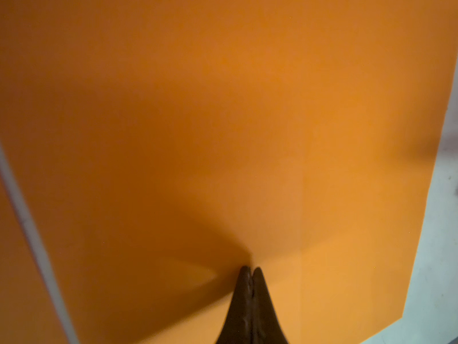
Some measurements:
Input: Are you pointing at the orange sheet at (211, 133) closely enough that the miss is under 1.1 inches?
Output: no
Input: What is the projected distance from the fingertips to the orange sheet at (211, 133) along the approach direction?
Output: 0.9 centimetres
